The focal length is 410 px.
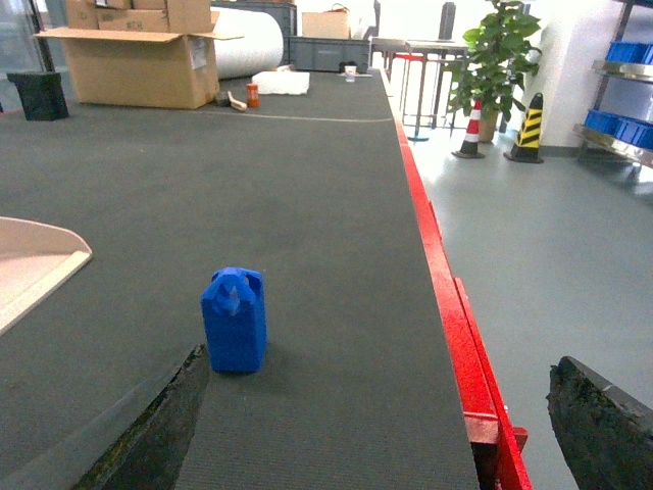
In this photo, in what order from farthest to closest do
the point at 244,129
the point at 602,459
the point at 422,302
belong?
the point at 244,129 → the point at 422,302 → the point at 602,459

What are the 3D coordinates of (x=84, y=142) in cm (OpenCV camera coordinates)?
(-65.5, -29.3, 106.3)

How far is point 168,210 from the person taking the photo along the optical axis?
710 mm

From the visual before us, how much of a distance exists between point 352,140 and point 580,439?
114.1cm

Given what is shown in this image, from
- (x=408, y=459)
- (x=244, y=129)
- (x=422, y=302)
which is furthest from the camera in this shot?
(x=244, y=129)

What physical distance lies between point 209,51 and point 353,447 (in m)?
1.648

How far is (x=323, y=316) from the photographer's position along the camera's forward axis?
0.456m

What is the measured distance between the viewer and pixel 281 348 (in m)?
0.408

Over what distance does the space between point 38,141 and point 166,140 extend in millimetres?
321

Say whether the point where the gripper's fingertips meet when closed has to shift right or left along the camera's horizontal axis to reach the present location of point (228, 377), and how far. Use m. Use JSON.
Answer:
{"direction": "left", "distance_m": 0.106}

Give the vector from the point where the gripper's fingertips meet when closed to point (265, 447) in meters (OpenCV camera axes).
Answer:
(-0.062, 0.127, 0.212)

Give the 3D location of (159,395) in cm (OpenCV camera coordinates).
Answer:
(-3.3, 2.7, 7.6)

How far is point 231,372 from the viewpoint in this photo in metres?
0.378

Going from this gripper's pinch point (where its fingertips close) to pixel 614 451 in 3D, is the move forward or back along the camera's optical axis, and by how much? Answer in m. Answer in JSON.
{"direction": "back", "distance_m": 0.025}

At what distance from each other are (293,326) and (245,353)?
8.3 centimetres

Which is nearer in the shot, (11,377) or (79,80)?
(11,377)

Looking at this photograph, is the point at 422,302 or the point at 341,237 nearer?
the point at 422,302

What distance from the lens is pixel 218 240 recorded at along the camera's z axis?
24.28 inches

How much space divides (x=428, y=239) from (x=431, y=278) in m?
0.124

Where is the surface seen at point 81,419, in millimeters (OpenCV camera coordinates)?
(-206, 135, 330)

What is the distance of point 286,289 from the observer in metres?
0.502

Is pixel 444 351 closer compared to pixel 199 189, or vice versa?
pixel 444 351

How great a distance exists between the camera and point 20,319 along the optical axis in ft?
1.439

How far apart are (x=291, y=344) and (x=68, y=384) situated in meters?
0.202

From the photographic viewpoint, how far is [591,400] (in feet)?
0.266

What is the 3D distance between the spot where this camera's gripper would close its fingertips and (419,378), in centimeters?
30.0

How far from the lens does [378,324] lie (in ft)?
1.468
